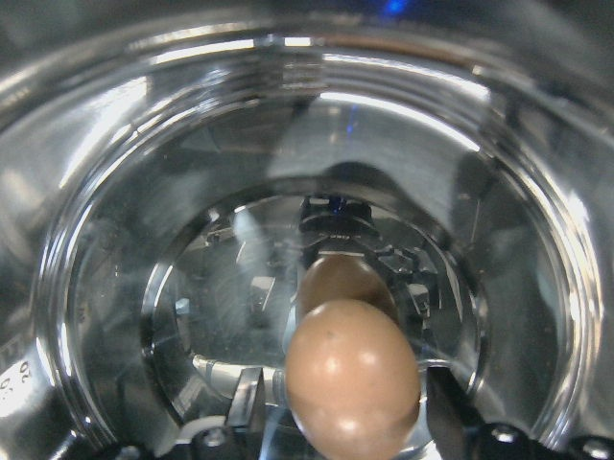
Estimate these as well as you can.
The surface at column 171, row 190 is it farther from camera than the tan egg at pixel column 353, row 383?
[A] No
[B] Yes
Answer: B
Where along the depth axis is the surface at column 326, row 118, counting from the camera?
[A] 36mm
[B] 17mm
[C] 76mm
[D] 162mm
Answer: D
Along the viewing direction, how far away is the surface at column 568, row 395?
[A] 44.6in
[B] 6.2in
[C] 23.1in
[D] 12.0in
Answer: B
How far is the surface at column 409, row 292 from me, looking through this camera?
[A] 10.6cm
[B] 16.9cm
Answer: B
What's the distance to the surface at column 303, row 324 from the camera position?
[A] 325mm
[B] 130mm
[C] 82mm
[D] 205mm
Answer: B
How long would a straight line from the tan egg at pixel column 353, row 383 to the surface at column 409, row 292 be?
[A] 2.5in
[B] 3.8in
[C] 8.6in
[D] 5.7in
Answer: A
